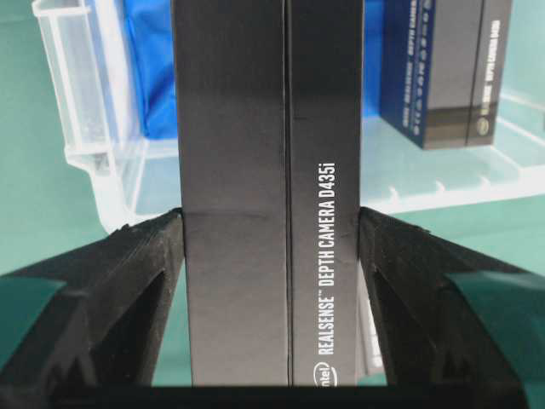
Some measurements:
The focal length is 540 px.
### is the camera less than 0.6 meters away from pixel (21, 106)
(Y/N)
Y.

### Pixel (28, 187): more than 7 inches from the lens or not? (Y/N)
Y.

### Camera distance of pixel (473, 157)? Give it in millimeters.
Roughly 375 millimeters.

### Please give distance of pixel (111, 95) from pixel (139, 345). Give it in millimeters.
Roughly 202 millimeters.

